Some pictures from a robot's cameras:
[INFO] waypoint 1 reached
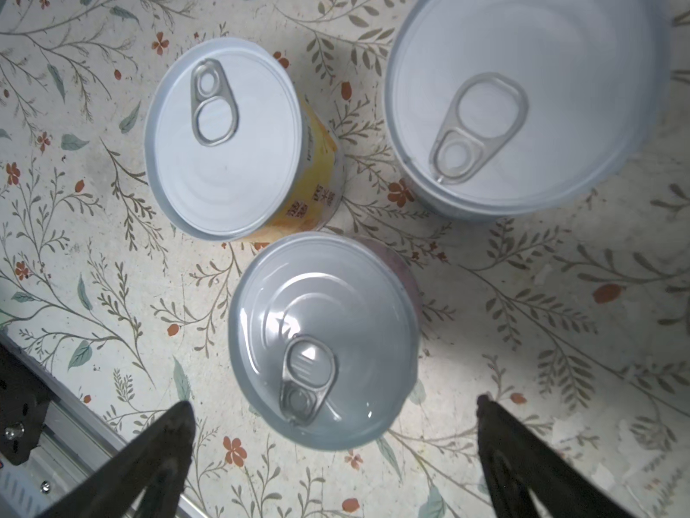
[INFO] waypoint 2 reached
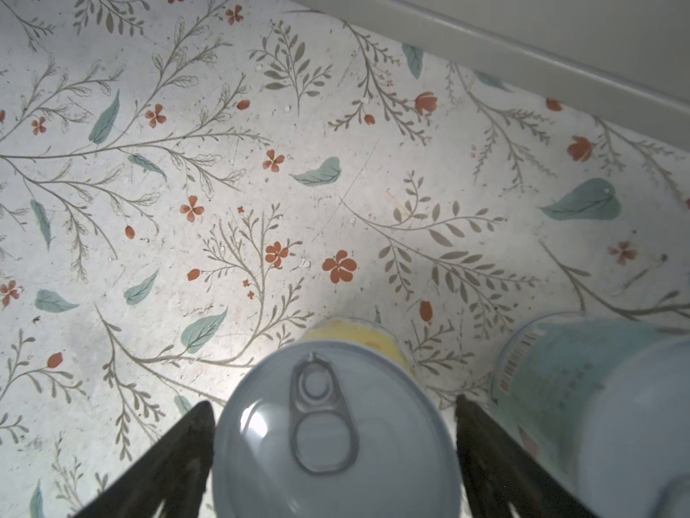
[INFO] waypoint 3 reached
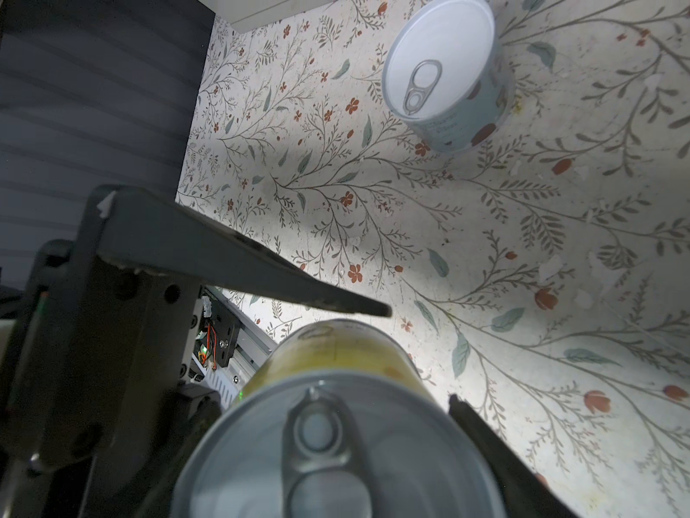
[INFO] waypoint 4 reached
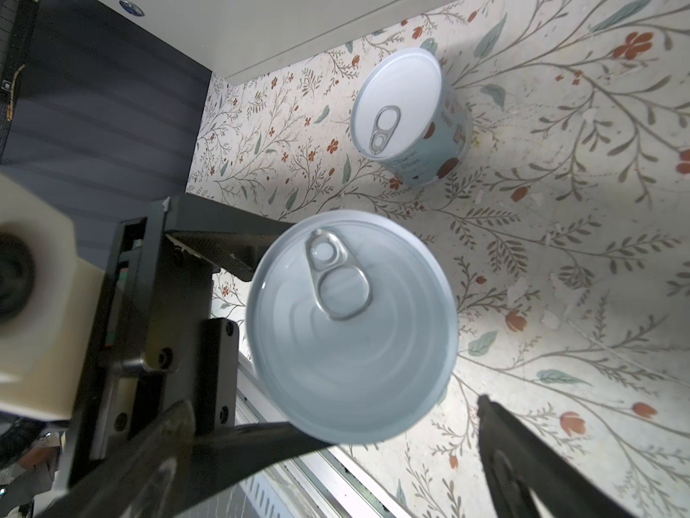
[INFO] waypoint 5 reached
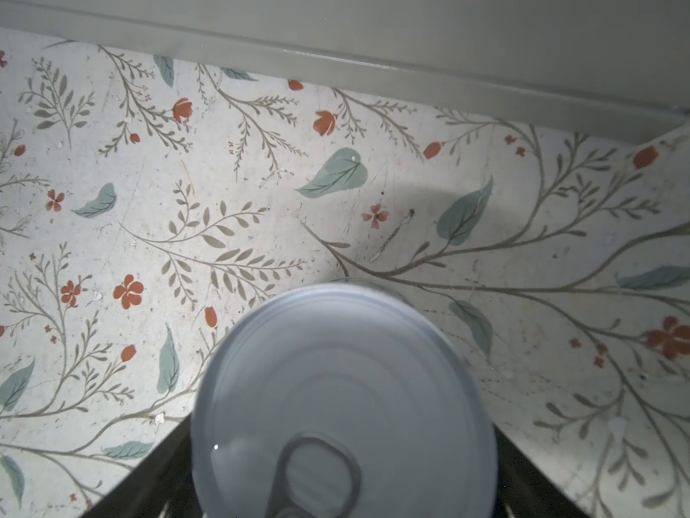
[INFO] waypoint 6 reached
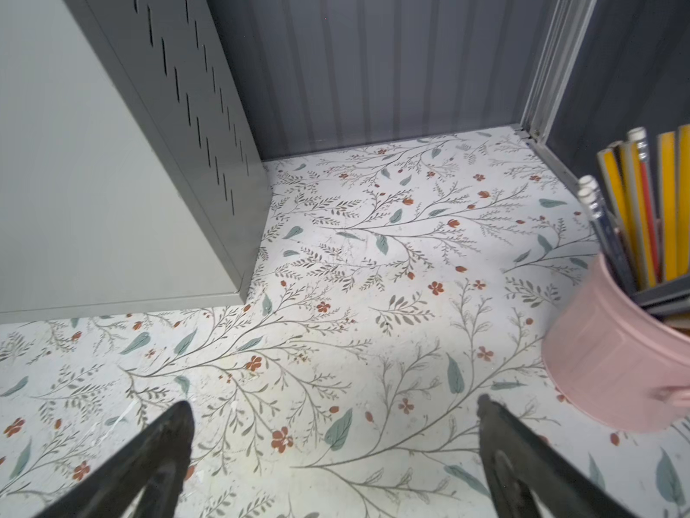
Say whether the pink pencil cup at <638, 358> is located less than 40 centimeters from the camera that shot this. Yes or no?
Yes.
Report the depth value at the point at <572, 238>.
Around 34.7 centimeters.
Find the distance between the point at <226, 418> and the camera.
Around 26.6 centimeters.
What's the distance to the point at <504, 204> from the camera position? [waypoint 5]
Around 12.8 centimeters.
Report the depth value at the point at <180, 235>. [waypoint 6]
Around 26.8 centimeters.
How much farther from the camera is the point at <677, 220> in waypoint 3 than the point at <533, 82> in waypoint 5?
5.0 centimeters.
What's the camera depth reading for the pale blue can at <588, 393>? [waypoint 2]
Around 8.2 centimeters.
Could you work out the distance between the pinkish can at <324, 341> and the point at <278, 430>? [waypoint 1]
Around 3.8 centimeters.
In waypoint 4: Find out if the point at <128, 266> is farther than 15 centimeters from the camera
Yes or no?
No.
